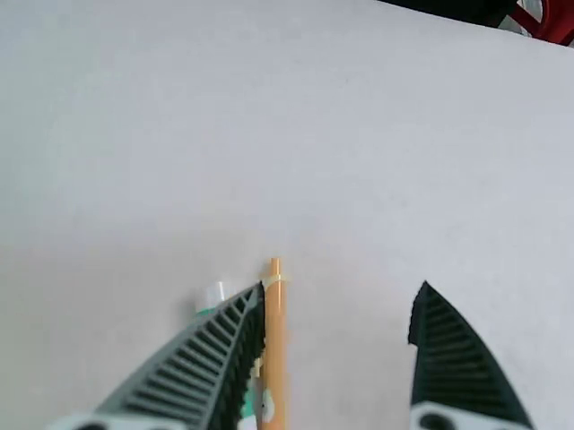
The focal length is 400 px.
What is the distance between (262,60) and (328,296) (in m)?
0.17

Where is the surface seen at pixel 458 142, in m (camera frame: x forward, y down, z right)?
(0.281, -0.051, 0.119)

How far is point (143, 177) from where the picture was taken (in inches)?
9.15

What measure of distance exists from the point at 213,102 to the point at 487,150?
190 millimetres

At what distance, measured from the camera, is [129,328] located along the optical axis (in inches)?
7.86

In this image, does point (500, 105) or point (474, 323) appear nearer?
point (474, 323)

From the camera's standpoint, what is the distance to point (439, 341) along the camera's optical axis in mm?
103

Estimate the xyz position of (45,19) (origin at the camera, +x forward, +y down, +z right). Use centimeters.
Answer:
(26.6, -13.0, -15.9)

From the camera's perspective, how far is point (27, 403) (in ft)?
0.59

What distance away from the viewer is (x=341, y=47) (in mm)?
299

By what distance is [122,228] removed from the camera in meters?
0.22

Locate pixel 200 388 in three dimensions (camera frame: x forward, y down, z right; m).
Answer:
(0.087, 0.037, -0.019)

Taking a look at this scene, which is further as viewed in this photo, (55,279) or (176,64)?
(176,64)

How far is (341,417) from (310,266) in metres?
0.08

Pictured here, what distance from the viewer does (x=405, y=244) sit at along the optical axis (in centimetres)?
24.4

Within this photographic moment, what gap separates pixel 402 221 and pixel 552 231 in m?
0.10

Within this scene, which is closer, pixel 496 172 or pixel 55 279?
pixel 55 279

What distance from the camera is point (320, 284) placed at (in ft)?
0.74

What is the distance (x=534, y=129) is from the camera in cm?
29.8

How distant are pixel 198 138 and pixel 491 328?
20.4 cm

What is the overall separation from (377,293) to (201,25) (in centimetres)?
21.6
